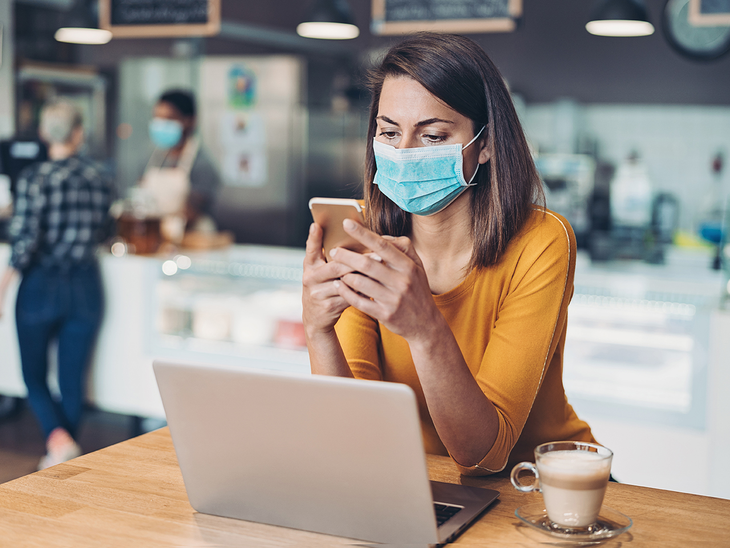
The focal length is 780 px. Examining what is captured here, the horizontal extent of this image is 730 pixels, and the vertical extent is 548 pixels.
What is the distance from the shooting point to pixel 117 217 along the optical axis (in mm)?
3907

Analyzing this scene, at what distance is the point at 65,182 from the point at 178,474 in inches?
105

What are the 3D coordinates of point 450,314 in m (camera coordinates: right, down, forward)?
(0.16, 0.07, 1.42)

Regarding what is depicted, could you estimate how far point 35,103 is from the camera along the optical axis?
542 centimetres

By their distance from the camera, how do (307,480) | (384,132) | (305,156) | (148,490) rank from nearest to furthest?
(307,480), (148,490), (384,132), (305,156)

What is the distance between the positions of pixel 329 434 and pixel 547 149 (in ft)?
15.1

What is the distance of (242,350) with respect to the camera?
3.53 metres

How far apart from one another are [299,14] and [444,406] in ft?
16.0

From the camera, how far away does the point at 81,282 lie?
11.9ft

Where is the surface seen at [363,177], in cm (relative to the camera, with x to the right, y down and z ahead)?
(0, -20, 161)

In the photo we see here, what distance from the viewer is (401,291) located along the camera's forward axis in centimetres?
105

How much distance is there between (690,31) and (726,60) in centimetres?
28

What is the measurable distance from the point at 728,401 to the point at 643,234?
2626 millimetres

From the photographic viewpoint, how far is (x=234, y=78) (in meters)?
5.61

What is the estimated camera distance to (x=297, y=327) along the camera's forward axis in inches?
134

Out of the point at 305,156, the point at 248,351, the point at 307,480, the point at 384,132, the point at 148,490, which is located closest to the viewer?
the point at 307,480

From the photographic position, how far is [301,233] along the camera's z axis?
5.72m

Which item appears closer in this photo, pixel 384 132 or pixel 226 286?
pixel 384 132

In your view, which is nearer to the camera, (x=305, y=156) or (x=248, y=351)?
(x=248, y=351)

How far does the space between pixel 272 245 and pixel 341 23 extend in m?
2.23

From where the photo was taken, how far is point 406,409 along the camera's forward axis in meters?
0.86

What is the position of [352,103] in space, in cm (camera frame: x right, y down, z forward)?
(-9, -130, 591)

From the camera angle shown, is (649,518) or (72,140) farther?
(72,140)
